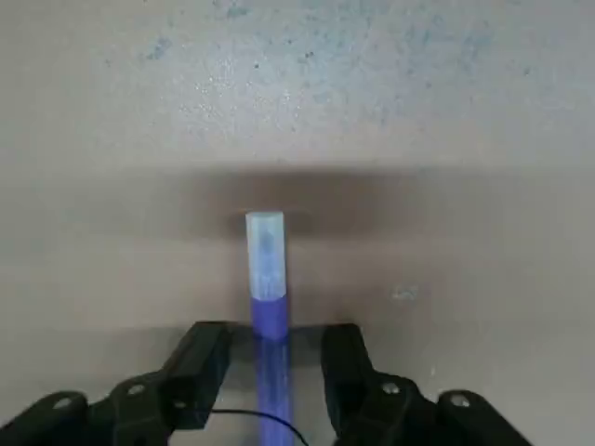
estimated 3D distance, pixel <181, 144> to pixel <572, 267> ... 177 millimeters
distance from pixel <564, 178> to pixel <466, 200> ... 42 millimeters
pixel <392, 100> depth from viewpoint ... 143 millimeters
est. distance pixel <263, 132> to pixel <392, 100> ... 53 millimeters
